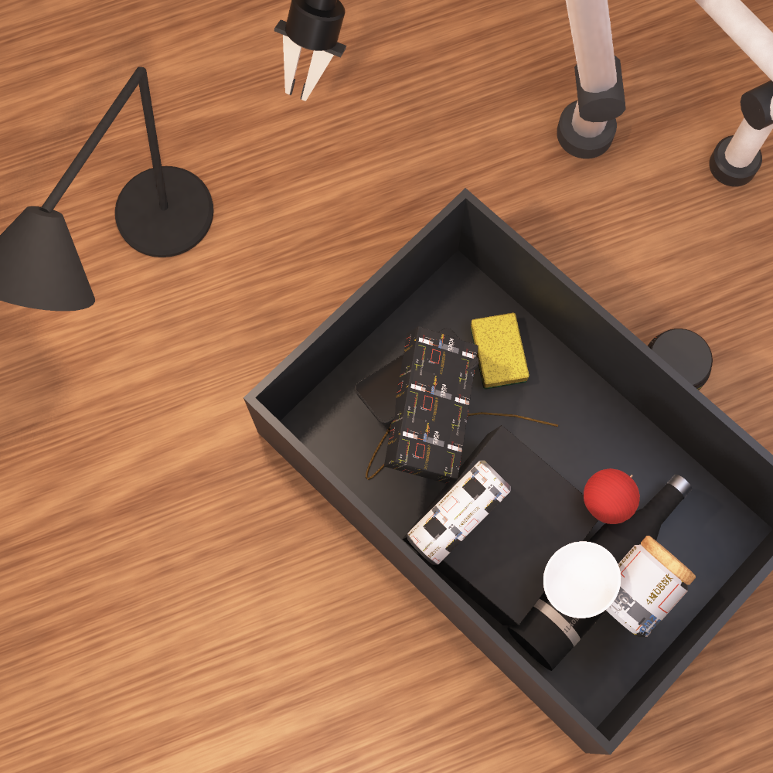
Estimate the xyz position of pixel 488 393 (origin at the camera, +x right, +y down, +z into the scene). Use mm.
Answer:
(141, 9, 1595)

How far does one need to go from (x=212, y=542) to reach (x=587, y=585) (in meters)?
0.50

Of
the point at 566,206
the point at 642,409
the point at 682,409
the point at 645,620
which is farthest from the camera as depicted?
the point at 566,206

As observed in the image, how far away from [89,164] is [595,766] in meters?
1.10

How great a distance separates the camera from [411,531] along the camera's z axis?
4.583 ft

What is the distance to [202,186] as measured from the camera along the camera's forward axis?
167.1 cm

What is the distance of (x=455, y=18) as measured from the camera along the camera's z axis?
69.87 inches

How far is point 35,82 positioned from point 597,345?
0.93 m

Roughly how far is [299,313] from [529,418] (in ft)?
1.17

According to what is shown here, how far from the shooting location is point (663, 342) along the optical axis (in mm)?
1513

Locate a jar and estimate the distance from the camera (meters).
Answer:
[648,587], 1.365 meters

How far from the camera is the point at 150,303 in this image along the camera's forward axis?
1637 millimetres

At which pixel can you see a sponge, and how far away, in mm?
(499, 351), 1585 mm

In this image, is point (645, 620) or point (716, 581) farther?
point (716, 581)

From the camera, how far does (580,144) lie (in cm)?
167.2

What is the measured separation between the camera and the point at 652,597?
53.75 inches

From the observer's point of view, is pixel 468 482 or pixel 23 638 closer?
pixel 468 482

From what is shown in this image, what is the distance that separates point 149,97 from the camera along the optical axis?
1458mm

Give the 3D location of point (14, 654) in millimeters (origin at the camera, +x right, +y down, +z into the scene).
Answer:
(-483, 348, 1495)
